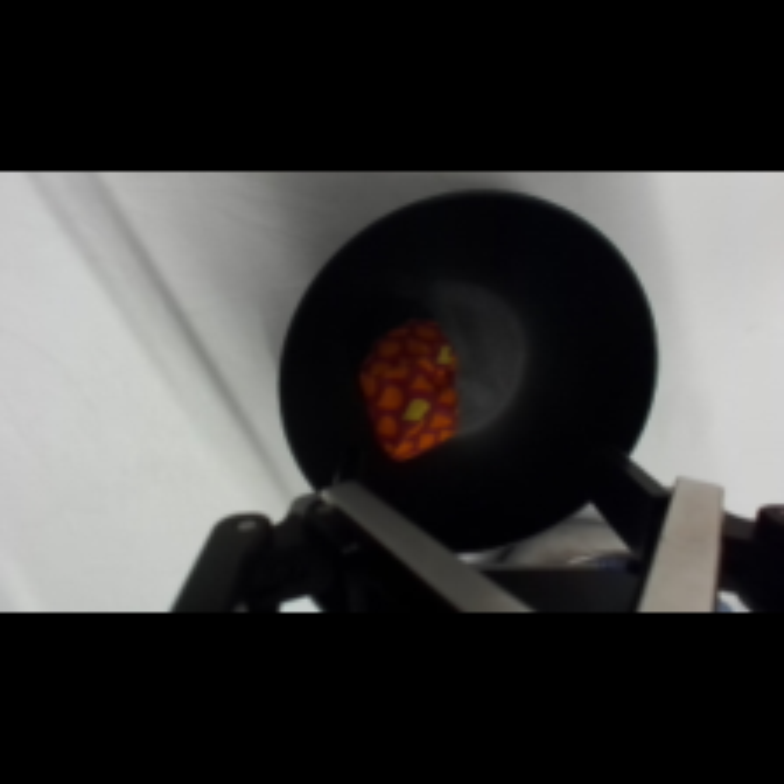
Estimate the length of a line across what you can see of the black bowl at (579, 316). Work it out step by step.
Actual span ~ 17.0 cm
Edges: (309, 289), (634, 436)
Span in pixels = sqrt((634 - 309)**2 + (436 - 289)**2) = 357 px
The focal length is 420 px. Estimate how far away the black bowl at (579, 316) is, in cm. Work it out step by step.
Distance = focal length * actual span / span in pixels = 420 * 17.0 / 357 = 20.0 cm
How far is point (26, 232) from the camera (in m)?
0.220
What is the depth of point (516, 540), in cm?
22.0
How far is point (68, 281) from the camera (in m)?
0.228
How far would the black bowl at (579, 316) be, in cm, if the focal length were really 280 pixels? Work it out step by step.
Distance = focal length * actual span / span in pixels = 280 * 17.0 / 357 = 13.3 cm
